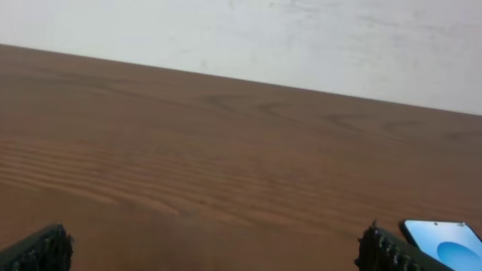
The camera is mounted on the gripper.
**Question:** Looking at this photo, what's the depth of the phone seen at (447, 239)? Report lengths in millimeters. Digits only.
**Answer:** 322

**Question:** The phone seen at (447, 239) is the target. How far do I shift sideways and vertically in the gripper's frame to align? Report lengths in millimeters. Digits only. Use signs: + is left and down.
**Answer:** -228, 169

